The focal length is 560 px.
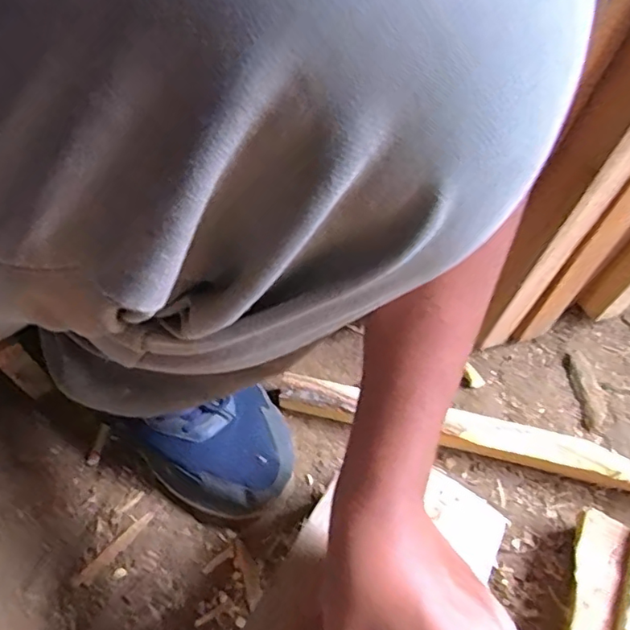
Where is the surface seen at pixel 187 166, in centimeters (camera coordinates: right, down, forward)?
(-2.2, -2.6, 9.9)

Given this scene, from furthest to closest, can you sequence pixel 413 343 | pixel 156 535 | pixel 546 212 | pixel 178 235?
pixel 156 535, pixel 546 212, pixel 413 343, pixel 178 235

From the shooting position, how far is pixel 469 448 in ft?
1.633

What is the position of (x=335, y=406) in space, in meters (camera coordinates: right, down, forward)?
(0.018, 0.083, 0.508)

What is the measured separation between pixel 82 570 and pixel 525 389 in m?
0.429

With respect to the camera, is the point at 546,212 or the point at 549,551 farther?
the point at 549,551

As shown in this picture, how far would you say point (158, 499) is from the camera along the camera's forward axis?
482 mm

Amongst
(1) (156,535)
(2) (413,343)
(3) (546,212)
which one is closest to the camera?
(2) (413,343)

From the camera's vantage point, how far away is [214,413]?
0.465 m

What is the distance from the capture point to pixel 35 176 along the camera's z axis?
0.379 ft

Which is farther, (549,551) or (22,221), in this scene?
(549,551)

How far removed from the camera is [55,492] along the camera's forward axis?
1.592 feet

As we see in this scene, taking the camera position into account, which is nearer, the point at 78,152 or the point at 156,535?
the point at 78,152

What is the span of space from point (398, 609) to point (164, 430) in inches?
10.07

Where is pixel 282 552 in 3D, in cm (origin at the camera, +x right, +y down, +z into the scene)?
(-2.7, 19.9, 46.5)

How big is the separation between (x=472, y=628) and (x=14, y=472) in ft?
1.346

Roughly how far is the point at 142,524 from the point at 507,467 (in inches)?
12.81

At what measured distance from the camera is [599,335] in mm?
586

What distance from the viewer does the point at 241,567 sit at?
1.508ft

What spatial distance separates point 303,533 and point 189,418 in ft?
0.481

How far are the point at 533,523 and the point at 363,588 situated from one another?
0.932ft

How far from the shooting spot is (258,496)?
451 millimetres

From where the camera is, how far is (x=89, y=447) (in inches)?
19.88
